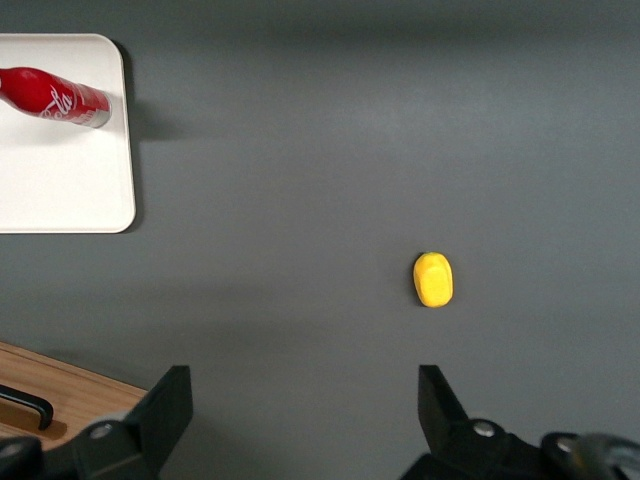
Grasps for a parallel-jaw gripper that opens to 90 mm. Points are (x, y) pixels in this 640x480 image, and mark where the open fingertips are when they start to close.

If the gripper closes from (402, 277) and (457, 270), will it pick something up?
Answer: Yes

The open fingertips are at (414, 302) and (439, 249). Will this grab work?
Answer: Yes

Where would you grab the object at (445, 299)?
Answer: [[405, 278], [454, 275]]

